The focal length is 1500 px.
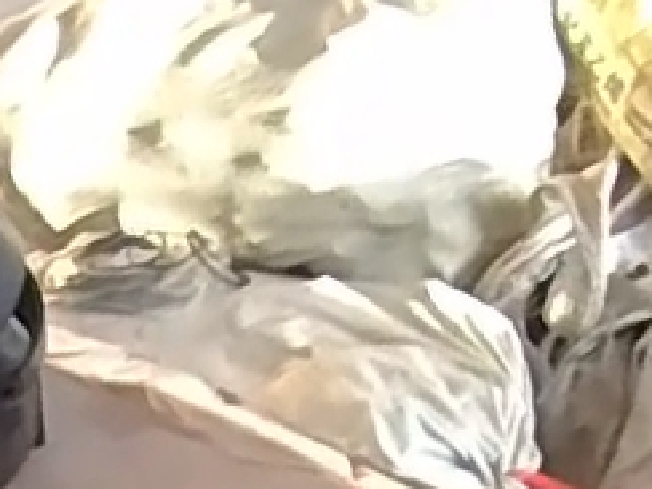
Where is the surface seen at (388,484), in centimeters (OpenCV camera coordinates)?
(2.5, 9.5, 58.9)

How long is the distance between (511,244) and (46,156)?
1.873ft

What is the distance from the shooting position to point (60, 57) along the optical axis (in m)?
1.81

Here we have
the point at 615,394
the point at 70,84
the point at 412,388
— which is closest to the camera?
the point at 412,388

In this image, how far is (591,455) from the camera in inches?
59.64

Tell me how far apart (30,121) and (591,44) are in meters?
0.66

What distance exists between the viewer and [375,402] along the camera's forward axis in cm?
132.0

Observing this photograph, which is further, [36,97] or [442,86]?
[36,97]

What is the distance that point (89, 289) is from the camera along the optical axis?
156.8 centimetres

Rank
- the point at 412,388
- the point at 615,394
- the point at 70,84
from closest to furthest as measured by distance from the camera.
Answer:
the point at 412,388 → the point at 615,394 → the point at 70,84

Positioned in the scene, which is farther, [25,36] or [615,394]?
[25,36]

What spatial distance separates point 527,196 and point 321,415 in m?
0.41

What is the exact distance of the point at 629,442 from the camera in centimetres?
148.3

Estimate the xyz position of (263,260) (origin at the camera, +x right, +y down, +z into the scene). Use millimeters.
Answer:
(-71, 18, 1684)

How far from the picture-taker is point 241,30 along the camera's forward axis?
67.50 inches

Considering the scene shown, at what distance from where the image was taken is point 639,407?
1.48m

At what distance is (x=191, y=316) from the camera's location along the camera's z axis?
153.1cm

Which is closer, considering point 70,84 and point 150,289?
point 150,289

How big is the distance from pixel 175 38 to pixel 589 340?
1.942ft

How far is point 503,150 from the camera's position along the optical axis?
1.61 m

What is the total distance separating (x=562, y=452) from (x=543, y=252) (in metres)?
0.21

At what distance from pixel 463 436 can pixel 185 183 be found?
0.52m

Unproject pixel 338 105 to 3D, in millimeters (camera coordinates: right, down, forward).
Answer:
(13, -149, 1610)
